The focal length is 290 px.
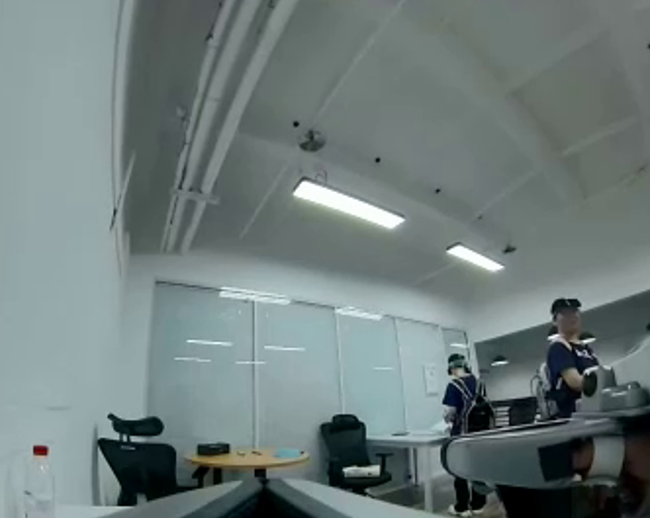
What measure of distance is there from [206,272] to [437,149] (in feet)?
9.213

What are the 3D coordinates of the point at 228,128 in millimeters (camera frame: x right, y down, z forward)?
(-545, -815, 1738)

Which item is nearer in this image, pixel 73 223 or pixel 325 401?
pixel 73 223

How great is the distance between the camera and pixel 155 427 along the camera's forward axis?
1.208 m

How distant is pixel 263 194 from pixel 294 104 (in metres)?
1.018

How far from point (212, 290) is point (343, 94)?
219.4cm

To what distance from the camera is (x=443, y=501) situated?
2.452 metres

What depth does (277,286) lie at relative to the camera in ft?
10.706

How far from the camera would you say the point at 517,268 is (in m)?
5.104

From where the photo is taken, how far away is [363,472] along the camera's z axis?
224.1cm

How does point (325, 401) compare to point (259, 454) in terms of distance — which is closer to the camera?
point (259, 454)

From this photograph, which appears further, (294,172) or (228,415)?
(294,172)

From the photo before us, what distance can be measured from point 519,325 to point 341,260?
335.5cm

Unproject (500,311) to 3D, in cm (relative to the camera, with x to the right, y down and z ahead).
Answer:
(316.0, 79.3, 511.8)

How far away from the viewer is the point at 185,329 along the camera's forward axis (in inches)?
95.81

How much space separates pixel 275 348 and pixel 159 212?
6.158 ft

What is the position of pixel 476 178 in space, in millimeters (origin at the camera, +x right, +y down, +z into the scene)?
(1902, -1054, 3781)

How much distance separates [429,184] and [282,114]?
78.67 inches

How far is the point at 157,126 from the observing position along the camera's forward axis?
7.287ft

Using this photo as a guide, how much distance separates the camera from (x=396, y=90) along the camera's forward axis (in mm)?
2708

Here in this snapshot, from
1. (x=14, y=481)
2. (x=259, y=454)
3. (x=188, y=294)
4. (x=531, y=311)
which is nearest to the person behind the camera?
(x=14, y=481)

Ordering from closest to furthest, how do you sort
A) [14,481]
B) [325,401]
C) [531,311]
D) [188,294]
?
[14,481], [188,294], [325,401], [531,311]

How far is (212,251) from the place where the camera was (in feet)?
9.812
